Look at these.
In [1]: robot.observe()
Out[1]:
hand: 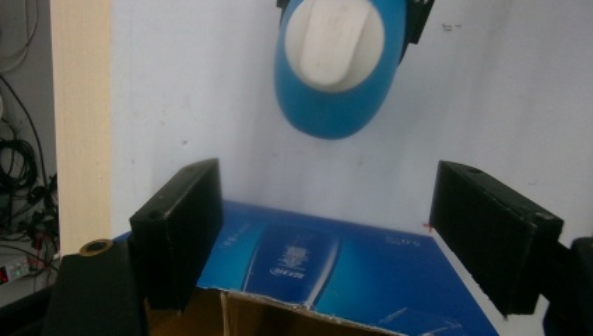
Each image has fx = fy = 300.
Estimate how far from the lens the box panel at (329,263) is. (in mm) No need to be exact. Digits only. 216
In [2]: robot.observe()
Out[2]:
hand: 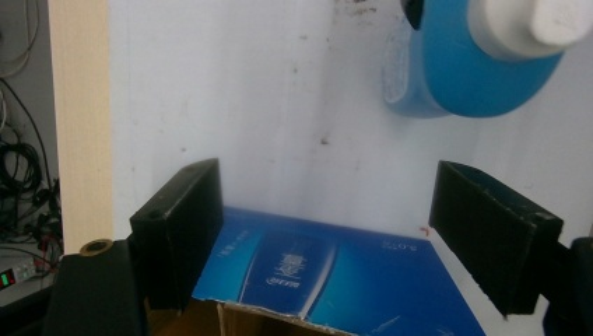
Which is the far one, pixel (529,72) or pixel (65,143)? pixel (65,143)
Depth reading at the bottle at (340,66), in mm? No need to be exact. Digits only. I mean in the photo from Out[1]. 93
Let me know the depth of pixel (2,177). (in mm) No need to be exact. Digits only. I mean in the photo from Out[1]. 1198
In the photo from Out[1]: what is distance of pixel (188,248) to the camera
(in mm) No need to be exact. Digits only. 79
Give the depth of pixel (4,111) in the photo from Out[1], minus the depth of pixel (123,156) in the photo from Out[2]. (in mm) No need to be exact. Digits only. 801
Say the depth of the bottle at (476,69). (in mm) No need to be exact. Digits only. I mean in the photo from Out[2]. 108
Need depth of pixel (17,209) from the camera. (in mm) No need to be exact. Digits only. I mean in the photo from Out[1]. 1213
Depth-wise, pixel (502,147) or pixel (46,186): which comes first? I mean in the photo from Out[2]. pixel (502,147)
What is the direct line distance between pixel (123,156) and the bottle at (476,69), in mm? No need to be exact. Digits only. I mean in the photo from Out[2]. 358
